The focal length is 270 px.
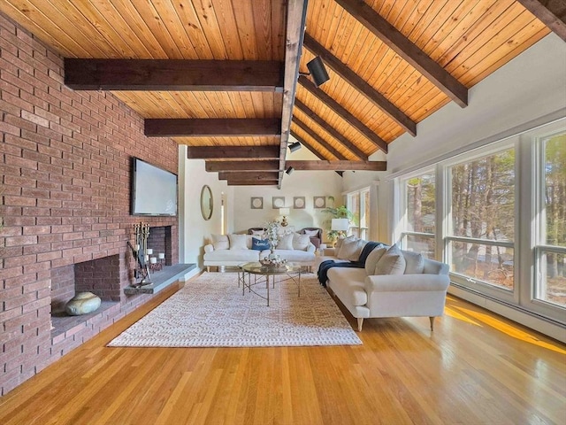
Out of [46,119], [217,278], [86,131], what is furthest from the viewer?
[217,278]

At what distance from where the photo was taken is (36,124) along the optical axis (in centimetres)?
205

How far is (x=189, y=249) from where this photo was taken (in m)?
5.18

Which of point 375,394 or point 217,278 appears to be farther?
point 217,278

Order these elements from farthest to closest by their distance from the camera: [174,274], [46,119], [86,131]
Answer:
[174,274] > [86,131] > [46,119]

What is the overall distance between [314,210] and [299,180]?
1.28m

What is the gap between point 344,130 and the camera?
6.30m

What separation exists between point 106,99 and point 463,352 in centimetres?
425

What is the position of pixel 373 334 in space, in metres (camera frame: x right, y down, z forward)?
(0.91, 1.23, 2.72)

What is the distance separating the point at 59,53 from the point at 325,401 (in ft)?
11.0

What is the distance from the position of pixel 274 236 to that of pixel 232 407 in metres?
3.24

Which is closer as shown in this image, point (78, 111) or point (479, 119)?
point (78, 111)

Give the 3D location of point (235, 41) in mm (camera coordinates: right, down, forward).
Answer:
(-373, -1349, 2123)

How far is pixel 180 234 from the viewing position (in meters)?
4.93

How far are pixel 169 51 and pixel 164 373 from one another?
101 inches

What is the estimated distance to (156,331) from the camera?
273 centimetres

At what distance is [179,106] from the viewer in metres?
3.36

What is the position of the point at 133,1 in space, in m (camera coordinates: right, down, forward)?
(-0.96, -1.35, 1.73)

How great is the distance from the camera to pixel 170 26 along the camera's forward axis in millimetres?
1954

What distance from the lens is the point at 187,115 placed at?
3652mm

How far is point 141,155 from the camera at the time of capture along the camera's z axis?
367 centimetres

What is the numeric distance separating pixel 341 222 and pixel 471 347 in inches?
190

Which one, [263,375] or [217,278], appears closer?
[263,375]
